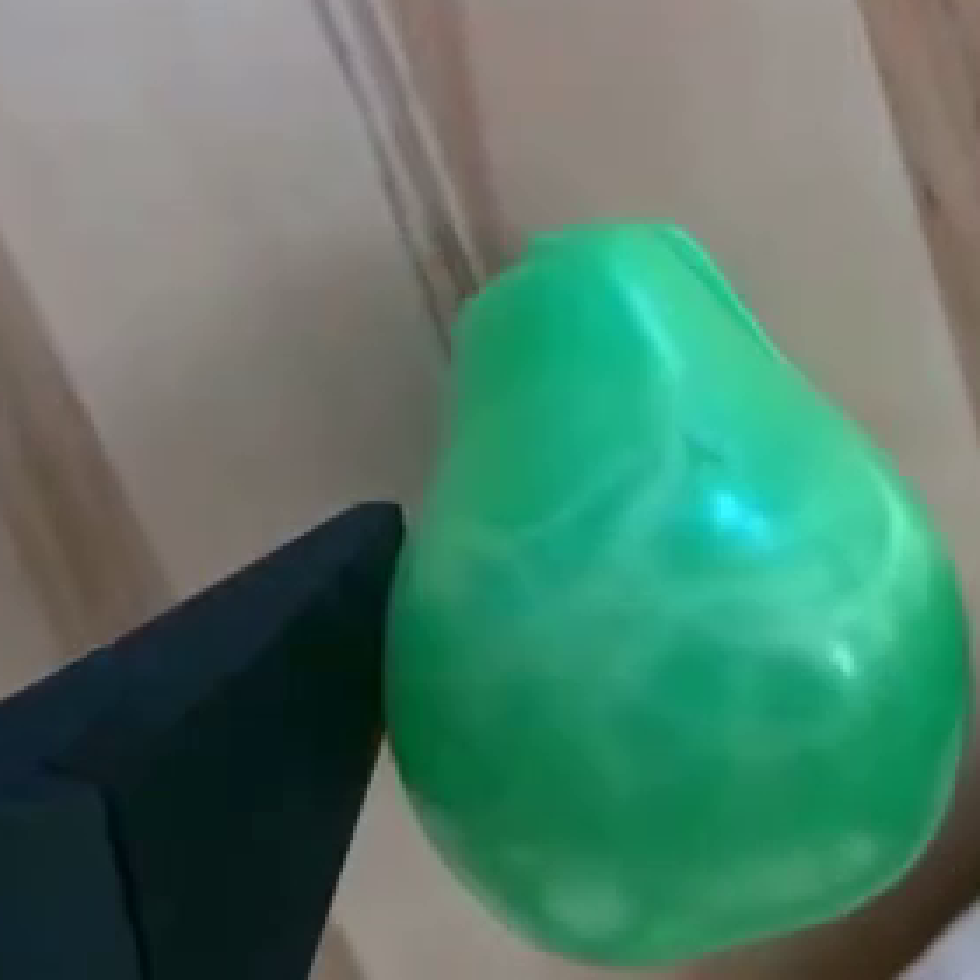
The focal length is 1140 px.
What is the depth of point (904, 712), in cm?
8.4
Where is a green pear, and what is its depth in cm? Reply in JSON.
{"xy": [673, 635], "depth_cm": 8.0}
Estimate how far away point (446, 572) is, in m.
0.088
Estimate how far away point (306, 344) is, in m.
0.118
